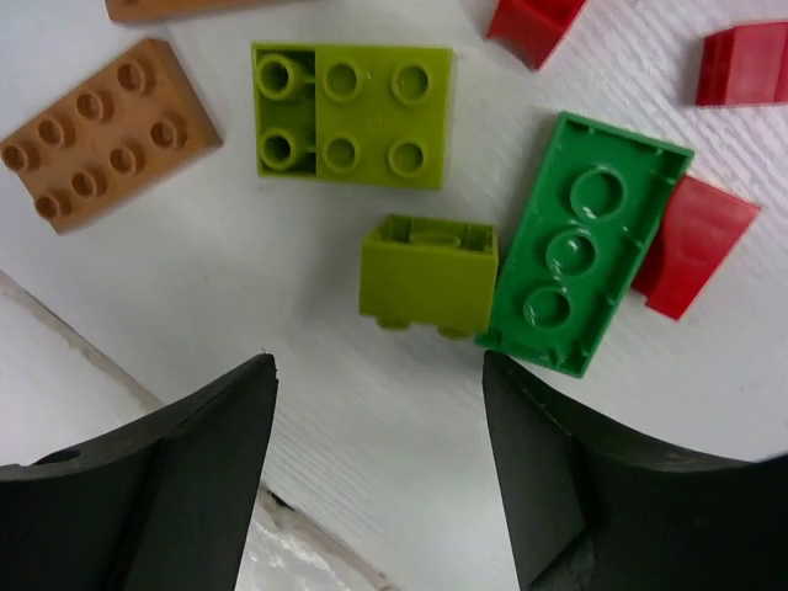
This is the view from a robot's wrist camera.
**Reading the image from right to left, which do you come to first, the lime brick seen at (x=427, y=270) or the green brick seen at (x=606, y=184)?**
the green brick

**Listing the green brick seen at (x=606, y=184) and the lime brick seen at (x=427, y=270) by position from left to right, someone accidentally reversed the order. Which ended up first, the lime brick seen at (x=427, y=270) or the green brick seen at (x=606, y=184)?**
the green brick

